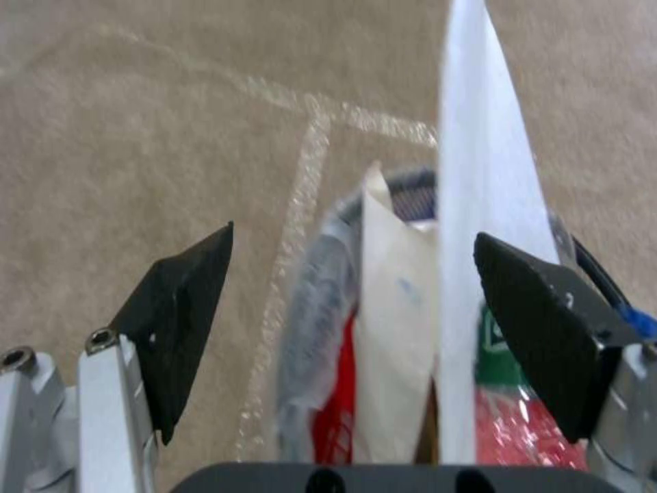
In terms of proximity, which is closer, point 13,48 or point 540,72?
point 13,48

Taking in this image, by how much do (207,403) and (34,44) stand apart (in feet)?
2.023

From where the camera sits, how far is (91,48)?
623 mm

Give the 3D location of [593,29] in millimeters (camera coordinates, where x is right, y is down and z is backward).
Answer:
(689, -417, -856)

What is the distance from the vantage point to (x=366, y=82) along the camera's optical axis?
670mm

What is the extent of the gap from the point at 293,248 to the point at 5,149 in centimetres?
46.6

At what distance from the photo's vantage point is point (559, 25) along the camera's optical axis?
0.845 meters

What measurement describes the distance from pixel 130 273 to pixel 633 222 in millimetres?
838

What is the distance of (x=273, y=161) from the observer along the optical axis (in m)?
0.562

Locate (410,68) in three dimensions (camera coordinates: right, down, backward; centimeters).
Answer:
(17.7, -28.1, -70.7)

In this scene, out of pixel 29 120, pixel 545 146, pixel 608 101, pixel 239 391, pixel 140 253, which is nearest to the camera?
pixel 239 391

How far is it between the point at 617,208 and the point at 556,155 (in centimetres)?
12.5

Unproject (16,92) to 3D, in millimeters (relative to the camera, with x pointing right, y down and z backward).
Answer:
(-531, -192, -559)

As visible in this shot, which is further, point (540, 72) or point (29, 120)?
point (540, 72)

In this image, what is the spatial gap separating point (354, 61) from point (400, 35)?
0.462ft

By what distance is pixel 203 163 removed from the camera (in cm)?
54.3

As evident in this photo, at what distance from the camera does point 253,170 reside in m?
0.549

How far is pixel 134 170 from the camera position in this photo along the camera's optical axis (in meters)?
0.524

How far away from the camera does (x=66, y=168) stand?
0.512 meters

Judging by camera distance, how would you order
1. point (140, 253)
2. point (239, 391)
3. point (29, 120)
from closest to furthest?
point (239, 391) < point (140, 253) < point (29, 120)

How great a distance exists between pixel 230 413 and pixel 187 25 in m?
0.594

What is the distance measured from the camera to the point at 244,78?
0.637 metres

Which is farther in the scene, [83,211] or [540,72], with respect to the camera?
[540,72]
